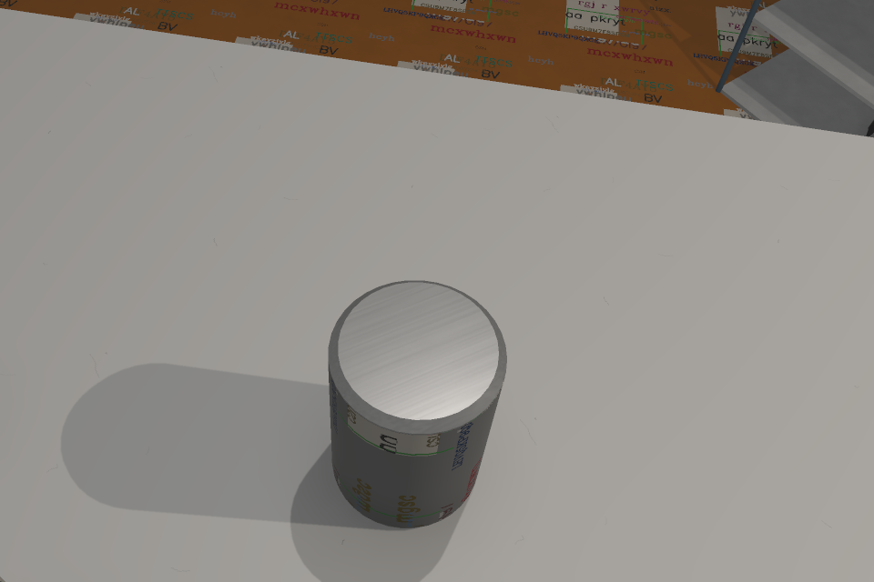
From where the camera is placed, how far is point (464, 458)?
390 mm

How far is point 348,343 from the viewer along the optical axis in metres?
0.370

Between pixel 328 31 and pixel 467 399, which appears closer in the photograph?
pixel 467 399

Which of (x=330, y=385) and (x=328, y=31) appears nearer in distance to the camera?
(x=330, y=385)

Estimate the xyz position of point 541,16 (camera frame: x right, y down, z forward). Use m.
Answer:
(0.238, -0.626, 2.069)

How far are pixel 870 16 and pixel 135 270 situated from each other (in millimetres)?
1773

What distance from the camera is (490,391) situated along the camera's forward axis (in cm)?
36.4

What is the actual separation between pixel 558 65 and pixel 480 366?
5.603 feet

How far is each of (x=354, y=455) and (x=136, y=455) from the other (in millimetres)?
130

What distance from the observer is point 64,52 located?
61.3 centimetres

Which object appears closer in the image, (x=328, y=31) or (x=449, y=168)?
(x=449, y=168)

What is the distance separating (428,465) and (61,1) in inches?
75.64

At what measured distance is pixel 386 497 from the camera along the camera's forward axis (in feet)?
1.342

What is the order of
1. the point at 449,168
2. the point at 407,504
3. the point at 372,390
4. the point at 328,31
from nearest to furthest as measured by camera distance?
1. the point at 372,390
2. the point at 407,504
3. the point at 449,168
4. the point at 328,31

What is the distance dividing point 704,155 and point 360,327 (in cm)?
32.8

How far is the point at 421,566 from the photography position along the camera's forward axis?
16.96 inches

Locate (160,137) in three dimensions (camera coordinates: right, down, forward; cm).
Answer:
(-17.5, -9.7, 57.5)

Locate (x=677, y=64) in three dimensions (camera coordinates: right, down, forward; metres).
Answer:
(0.533, -0.503, 2.010)

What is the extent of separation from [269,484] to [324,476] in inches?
1.08

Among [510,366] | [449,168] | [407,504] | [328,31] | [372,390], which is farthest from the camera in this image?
[328,31]

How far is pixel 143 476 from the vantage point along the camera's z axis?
1.461 ft

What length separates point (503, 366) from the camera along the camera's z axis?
0.373 metres

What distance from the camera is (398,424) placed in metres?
0.353
